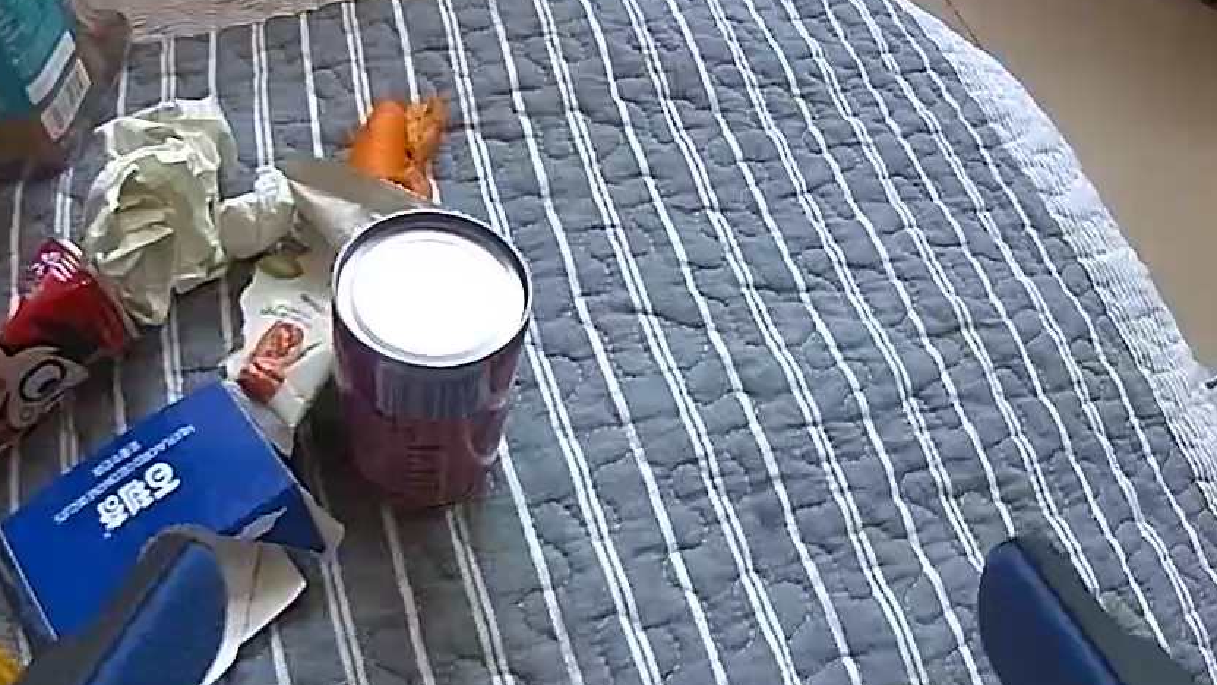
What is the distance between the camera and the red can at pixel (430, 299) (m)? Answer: Roughly 0.226 meters from the viewpoint.
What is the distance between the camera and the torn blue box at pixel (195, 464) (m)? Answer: Roughly 0.249 meters from the viewpoint.
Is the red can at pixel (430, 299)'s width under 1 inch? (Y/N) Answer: N
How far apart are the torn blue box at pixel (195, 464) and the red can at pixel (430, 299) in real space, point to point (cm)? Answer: Just about 9.6 centimeters.
